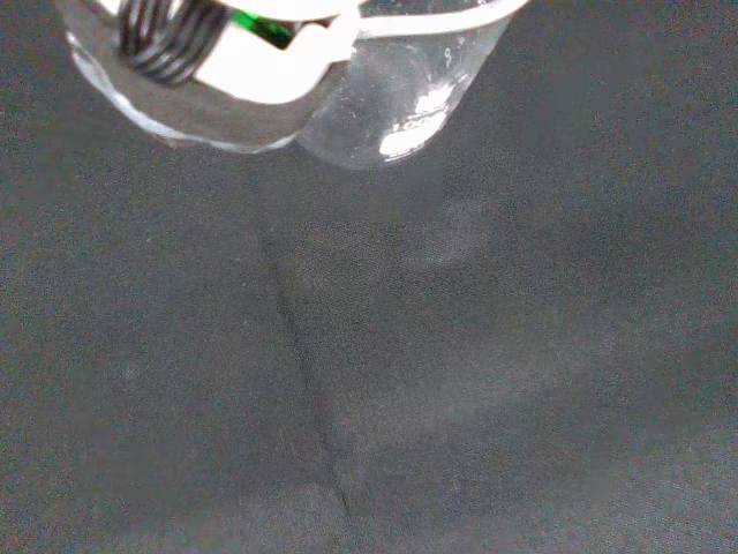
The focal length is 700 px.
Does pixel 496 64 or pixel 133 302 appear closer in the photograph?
pixel 133 302

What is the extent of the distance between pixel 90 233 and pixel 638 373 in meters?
0.185

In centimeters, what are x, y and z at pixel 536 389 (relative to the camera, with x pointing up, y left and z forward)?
(-3.7, -5.4, 23.3)

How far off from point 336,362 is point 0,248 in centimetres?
10.9

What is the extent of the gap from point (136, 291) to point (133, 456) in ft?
0.165

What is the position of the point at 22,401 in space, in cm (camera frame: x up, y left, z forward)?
(-3.6, 10.3, 21.0)

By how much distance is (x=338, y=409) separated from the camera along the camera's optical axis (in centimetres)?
22.2

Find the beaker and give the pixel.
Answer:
(398, 92)

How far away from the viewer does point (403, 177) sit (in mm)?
244

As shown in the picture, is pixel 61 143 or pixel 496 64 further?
pixel 496 64

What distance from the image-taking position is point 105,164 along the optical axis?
230 millimetres

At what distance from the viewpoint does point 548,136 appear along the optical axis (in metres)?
0.256

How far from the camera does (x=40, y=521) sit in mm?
203

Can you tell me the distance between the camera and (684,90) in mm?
268

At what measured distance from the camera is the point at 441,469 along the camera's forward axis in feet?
0.730

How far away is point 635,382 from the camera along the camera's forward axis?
238mm

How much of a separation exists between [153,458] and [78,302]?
5.3 centimetres

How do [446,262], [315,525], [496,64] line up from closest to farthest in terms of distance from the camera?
[315,525], [446,262], [496,64]
